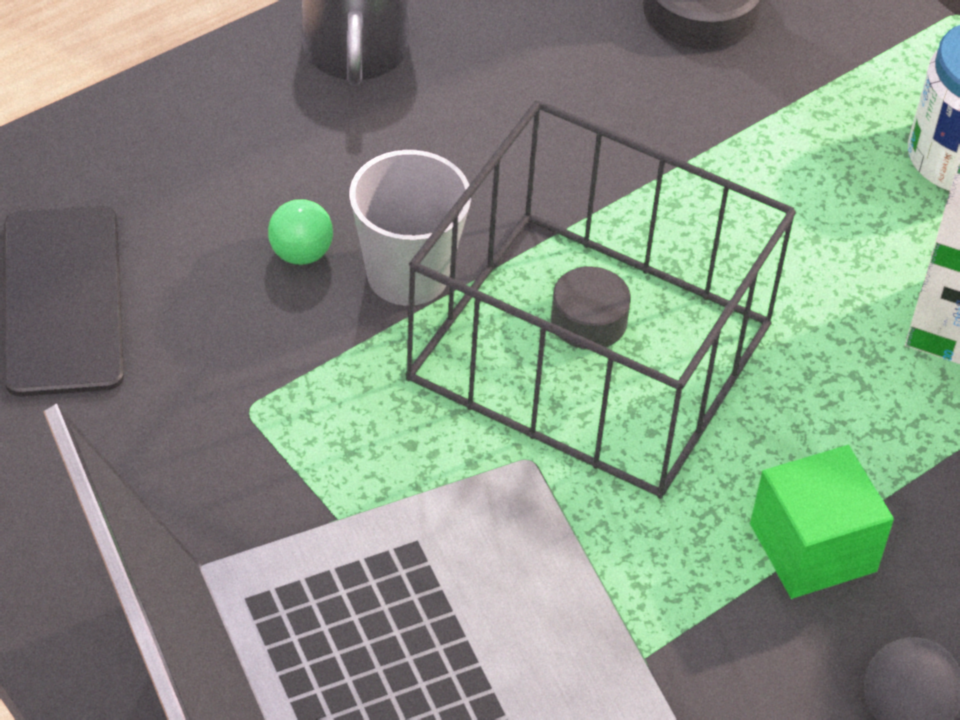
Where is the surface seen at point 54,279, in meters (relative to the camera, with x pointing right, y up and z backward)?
(-0.279, 0.053, -1.539)

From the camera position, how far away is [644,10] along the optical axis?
1.729 meters

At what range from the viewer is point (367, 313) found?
1544mm

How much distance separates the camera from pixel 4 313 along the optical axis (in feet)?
4.991

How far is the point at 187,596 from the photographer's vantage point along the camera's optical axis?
1298mm

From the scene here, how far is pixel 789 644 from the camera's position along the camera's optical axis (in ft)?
4.585

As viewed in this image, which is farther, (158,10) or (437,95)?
(158,10)

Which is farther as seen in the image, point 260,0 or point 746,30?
point 260,0

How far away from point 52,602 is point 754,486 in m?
0.437

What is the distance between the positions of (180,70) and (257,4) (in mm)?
1358

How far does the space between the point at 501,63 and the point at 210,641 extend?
0.572 m

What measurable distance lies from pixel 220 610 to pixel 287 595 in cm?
4.0

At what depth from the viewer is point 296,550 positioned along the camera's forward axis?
140.9 centimetres

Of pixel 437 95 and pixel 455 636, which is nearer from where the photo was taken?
pixel 455 636

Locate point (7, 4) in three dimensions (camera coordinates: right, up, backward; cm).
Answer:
(-60.2, 45.3, -299.0)

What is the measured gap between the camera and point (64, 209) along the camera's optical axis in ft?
5.177

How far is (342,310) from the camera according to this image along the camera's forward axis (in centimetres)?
154.4
